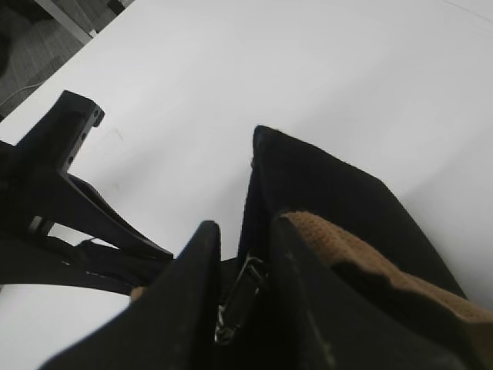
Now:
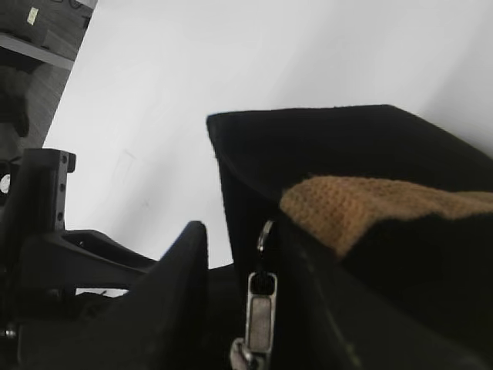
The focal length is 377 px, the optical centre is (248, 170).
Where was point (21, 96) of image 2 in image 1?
[13, 40]
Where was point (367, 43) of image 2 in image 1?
[372, 124]
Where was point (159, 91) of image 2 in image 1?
[173, 91]
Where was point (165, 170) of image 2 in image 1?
[149, 162]
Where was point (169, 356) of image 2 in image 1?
on the gripper
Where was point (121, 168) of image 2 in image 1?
[105, 144]
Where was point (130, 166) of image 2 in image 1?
[115, 146]
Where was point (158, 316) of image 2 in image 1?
on the gripper
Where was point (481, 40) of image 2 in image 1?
[464, 159]
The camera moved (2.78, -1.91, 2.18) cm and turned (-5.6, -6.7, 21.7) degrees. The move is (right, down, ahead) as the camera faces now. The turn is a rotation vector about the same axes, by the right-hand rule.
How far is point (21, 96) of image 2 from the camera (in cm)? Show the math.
Match in image 1: (13, 40)
Lens distortion: small
With the camera's turn undone = (13, 40) rotated by (5.6, 6.7, -21.7) degrees = (29, 94)
Shift in x = 29 - 21 = 8 px, too small to triangulate
Estimated depth ≈ 234.9 cm
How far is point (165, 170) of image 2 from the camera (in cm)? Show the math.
Match in image 1: (149, 162)
Lens distortion: small
With the camera's turn undone = (149, 162) rotated by (5.6, 6.7, -21.7) degrees = (191, 155)
Shift in x = 191 - 165 = 26 px
Pixels from centre = 191 - 248 = -57 px
Depth = (focal length · move right - pixels from centre · move ahead) / shift = (377 · 2.78 - (-57) · 2.18) / 26 = (1048.06 - (-124.26)) / 26 = 1172.32 / 26 = 45.1 cm
